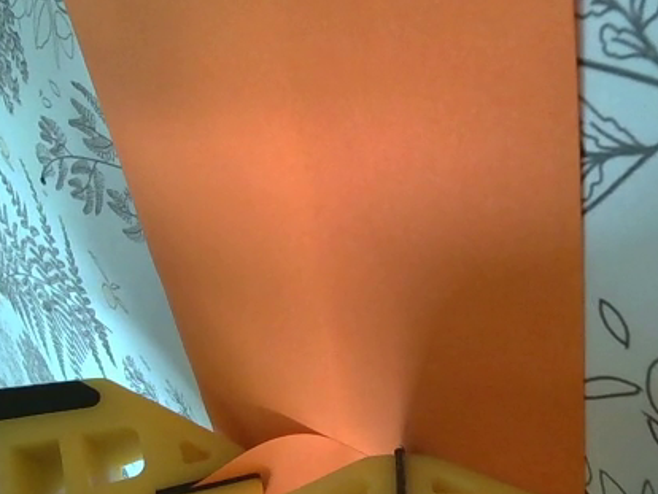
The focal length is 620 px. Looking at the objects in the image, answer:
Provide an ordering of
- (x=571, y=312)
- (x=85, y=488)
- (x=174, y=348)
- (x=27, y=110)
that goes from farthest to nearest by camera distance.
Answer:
(x=27, y=110), (x=174, y=348), (x=85, y=488), (x=571, y=312)

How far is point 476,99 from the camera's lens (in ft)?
0.197

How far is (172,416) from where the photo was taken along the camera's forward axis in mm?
130

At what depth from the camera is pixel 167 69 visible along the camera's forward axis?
105 mm

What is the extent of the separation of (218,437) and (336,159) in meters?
0.076

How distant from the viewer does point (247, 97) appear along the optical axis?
0.297ft

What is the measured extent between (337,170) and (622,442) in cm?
4.6

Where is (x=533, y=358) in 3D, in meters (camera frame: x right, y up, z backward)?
(0.022, -0.012, -0.066)

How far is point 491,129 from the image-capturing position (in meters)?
0.060

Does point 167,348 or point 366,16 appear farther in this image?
point 167,348

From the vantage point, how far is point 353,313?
0.089 meters

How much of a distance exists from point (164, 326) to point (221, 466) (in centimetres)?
4.2

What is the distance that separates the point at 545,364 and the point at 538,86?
2.9cm

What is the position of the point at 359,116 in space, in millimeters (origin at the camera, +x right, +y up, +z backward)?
(4, 15, -74)

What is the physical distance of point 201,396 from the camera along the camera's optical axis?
6.01 inches

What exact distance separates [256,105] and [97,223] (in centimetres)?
9.3

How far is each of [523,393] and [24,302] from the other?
268 mm

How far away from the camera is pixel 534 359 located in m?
0.066

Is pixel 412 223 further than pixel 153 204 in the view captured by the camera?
No

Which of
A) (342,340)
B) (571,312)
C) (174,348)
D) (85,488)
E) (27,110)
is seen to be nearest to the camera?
(571,312)

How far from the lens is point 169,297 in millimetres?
143

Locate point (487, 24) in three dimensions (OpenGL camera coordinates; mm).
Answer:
(15, 21, -56)

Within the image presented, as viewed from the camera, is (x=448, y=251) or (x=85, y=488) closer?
(x=448, y=251)
